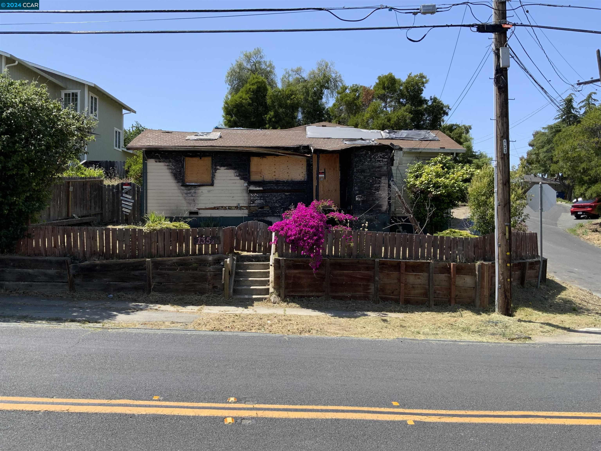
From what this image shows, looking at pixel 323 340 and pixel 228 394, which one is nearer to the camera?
pixel 228 394

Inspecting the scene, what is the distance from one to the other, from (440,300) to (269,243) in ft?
15.1

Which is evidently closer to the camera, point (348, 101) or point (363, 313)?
point (363, 313)

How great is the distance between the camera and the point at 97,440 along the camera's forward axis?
4.04 metres

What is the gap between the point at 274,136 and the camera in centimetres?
1809

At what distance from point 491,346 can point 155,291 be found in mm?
7399

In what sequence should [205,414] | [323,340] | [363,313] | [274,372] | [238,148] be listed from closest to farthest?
[205,414]
[274,372]
[323,340]
[363,313]
[238,148]

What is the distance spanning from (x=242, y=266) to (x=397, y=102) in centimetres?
2681

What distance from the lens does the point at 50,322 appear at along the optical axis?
8.23 meters

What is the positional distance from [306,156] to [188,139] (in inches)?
175

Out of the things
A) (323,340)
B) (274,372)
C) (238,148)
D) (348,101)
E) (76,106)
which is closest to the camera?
(274,372)

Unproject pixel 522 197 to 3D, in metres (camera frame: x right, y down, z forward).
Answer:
(7.02, -0.89, 14.05)

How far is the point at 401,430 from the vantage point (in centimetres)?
442

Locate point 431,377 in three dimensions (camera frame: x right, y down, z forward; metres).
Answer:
(1.75, 2.04, 5.97)

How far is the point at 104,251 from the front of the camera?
10.8 m

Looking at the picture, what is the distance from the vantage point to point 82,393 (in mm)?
4977

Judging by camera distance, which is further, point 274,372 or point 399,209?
point 399,209

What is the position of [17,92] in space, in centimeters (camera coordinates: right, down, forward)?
(-664, -313, 1045)

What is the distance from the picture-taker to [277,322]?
8883mm

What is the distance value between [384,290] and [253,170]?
7708 mm

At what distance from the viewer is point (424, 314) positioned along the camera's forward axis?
1028 centimetres

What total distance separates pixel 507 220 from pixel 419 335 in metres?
3.76

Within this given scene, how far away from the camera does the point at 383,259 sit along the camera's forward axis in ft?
35.8
